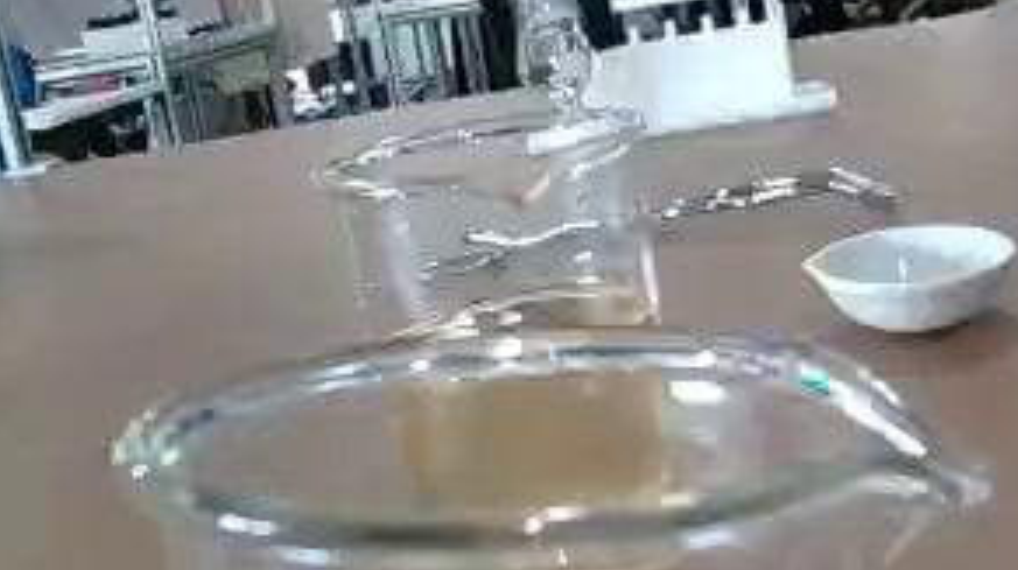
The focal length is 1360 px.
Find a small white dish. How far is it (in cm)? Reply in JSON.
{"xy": [914, 281], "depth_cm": 45.0}
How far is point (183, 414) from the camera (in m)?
0.145
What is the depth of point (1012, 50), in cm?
109.7
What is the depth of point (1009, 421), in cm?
36.2
